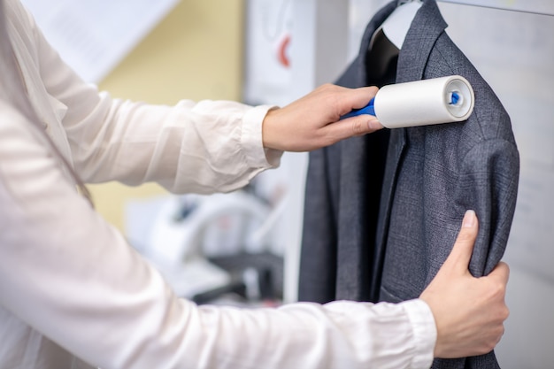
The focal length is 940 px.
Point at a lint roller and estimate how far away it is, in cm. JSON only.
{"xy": [420, 102], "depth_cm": 96.5}
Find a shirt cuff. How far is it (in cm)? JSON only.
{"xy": [256, 140], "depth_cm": 117.6}
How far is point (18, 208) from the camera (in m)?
0.839
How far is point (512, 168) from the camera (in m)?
0.930
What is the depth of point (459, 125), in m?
0.982
